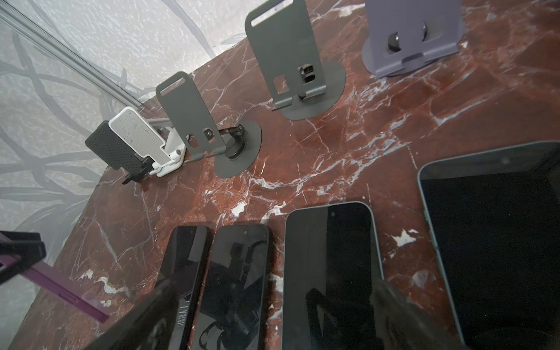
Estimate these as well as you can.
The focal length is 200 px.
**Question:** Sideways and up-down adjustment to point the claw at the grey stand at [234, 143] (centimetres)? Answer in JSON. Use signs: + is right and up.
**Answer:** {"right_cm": -5.0, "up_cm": 0.2}

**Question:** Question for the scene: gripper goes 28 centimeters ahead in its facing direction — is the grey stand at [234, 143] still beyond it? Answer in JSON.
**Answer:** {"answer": false}

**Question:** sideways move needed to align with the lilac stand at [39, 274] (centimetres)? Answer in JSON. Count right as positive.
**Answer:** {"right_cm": -21.2}

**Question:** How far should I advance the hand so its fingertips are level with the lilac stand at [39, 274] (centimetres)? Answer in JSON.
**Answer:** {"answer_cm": 6.4}

